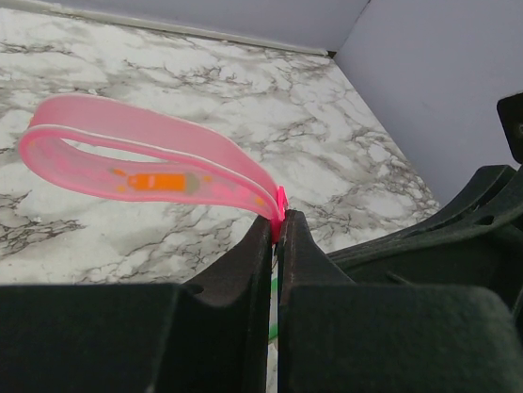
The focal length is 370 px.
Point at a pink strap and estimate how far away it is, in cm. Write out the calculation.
Position in the image: (205, 169)
Edge pixels: (146, 201), (166, 116)
Span in pixels = sqrt((166 - 146)^2 + (201 - 116)^2) = 87 px
Actual span ≈ 2.8 cm
Distance from the camera = focal length * actual span / span in pixels = 370 * 2.8 / 87 = 11.9 cm
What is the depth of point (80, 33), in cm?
49.3
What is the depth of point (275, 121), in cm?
58.0
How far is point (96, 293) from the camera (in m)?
0.033
